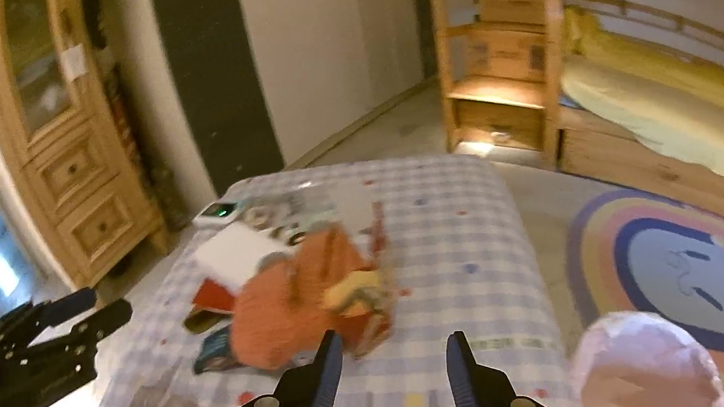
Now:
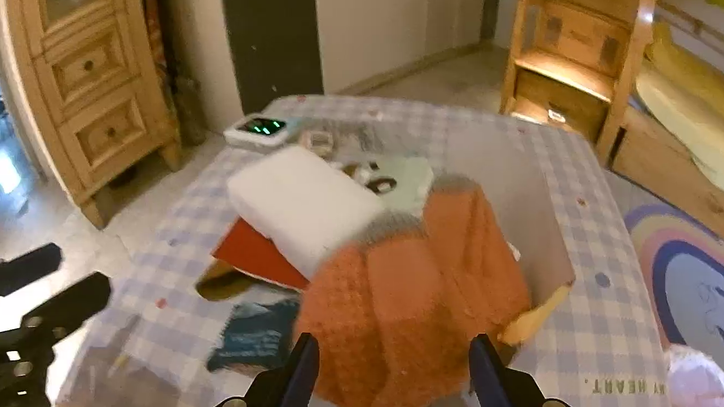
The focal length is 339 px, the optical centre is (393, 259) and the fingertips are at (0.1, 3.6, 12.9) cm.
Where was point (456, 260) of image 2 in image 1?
[314, 274]
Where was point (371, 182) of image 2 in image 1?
[291, 238]
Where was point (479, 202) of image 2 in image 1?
[336, 235]
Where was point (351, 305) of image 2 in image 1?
[253, 315]
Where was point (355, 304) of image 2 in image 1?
[254, 314]
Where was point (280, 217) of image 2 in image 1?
[225, 271]
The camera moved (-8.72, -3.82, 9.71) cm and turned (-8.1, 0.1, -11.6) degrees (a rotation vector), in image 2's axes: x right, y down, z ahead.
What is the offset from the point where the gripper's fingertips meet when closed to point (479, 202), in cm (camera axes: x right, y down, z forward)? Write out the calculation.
Match in image 1: (336, 235)
Lens distortion: small
Without the rotation = (336, 235) rotated by (8.1, -0.1, 11.6) degrees = (345, 175)
Disparity in x = 345 - 479 = -134 px
Pixels from centre = 345 - 393 = -48 px
Depth = (focal length · move right - pixels from centre · move ahead) / disparity = (339 · (-8.72) - (-48) · 9.71) / (-134) = (-2956.08 - (-466.08)) / (-134) = -2490 / (-134) = 18.6 cm
Right of the camera ≈ 4.9 cm
Down from the camera ≈ -3.2 cm
Offset = (right, down, depth) - fingertips = (4.9, -3.2, 18.6) - (0.1, 3.6, 12.9) = (4.8, -6.8, 5.7) cm
Between the fingers? no
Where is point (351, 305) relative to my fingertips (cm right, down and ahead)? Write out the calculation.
Match in image 1: (253, 315)
Lens distortion: too large to triangulate
Depth ≈ 13.6 cm
Right of the camera = (x - centre x) · depth / focal length = (351 - 393) · 13.6 / 339 = -1.7 cm
Down from the camera = (y - centre y) · depth / focal length = (305 - 259) · 13.6 / 339 = 1.8 cm
Offset = (right, down, depth) - fingertips = (-1.7, 1.8, 13.6) - (0.1, 3.6, 12.9) = (-1.8, -1.8, 0.7) cm
Between the fingers? maybe
